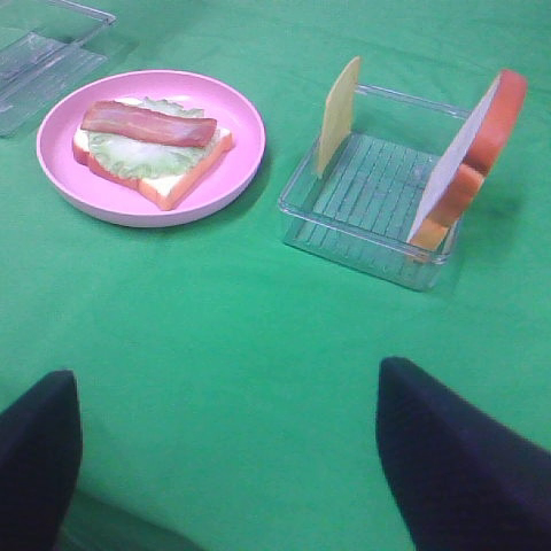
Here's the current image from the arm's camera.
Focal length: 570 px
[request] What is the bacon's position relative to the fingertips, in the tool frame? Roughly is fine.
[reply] 9cm to the left, 0cm up, 44cm forward
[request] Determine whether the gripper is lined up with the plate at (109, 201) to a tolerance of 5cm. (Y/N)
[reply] N
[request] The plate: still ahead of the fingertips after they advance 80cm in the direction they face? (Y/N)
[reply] N
